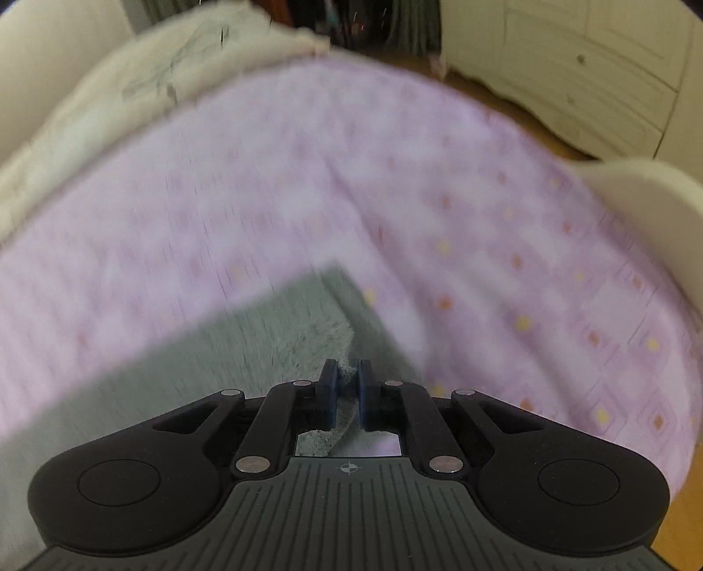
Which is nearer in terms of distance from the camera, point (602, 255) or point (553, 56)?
point (602, 255)

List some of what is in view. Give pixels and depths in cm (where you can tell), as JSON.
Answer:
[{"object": "cream blanket", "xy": [132, 74], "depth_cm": 68.0}, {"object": "white dresser", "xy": [593, 74]}]

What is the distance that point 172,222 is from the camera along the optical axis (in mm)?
332

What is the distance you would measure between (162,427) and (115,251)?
370mm

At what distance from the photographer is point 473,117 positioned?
35.0 cm

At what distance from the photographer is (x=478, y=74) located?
4.611 ft

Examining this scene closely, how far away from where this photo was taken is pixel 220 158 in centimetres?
38.8

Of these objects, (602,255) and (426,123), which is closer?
(602,255)

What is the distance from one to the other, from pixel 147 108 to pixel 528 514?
796 millimetres

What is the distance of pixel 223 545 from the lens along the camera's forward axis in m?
0.036

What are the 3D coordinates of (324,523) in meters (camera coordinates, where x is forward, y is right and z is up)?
(0.044, -0.004, -0.036)

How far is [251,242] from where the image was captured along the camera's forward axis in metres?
0.291

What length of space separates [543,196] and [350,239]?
187mm

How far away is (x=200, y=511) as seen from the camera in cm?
4.2

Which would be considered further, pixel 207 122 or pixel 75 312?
pixel 207 122

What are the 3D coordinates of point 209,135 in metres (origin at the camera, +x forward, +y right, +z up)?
(0.440, -0.218, 0.250)

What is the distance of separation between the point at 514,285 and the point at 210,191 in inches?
13.02

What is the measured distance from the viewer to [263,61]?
56.5 centimetres
